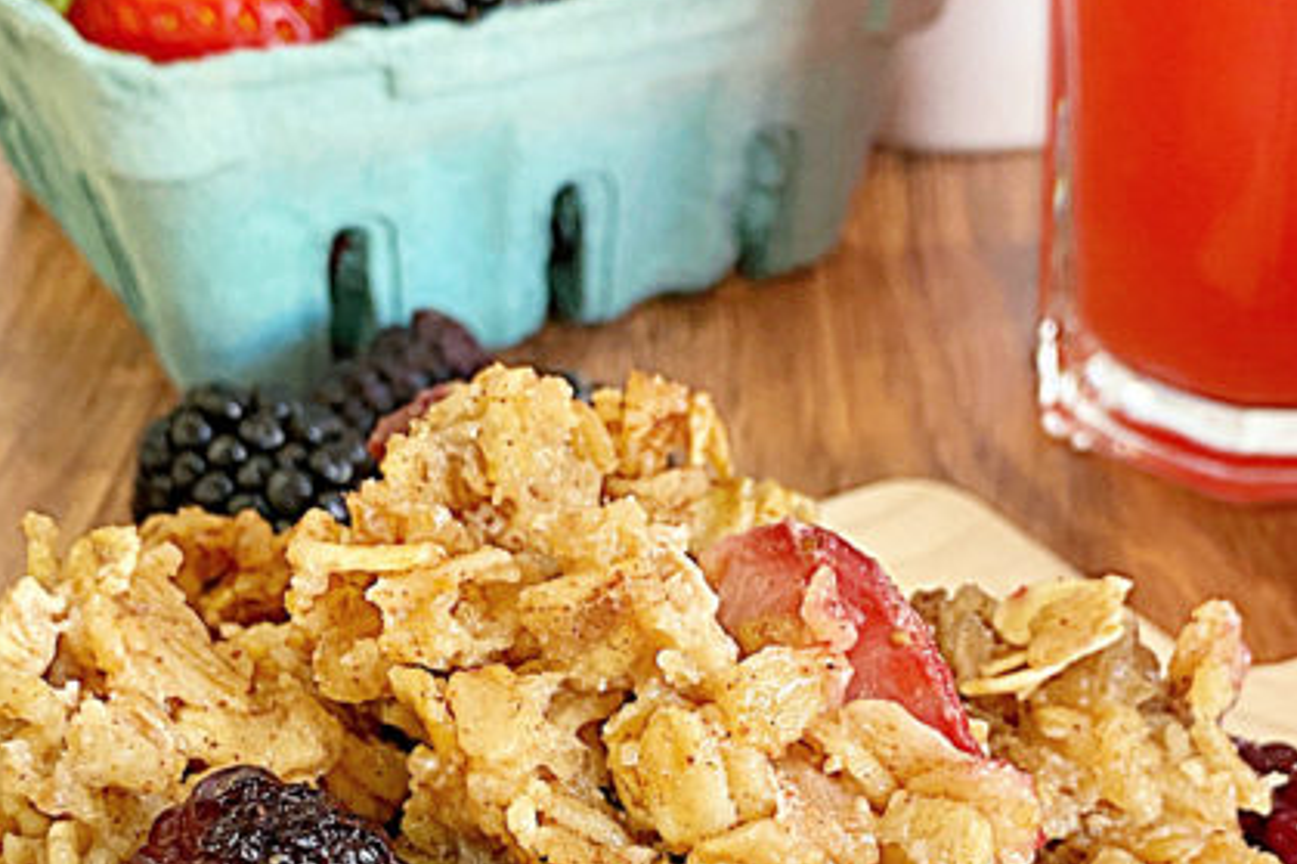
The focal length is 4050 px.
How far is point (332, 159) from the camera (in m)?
0.348
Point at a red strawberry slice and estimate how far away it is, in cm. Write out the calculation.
Location: (837, 617)
Edge pixels: (728, 540), (982, 747)
Span in the image = sqrt((982 - 728)^2 + (747 - 540)^2) = 328 px
Actual span: about 2.1 cm
Distance = focal length * actual span / span in the image = 4050 * 2.1 / 328 = 25.9 cm
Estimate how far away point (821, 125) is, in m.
0.388
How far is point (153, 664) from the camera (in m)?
0.262
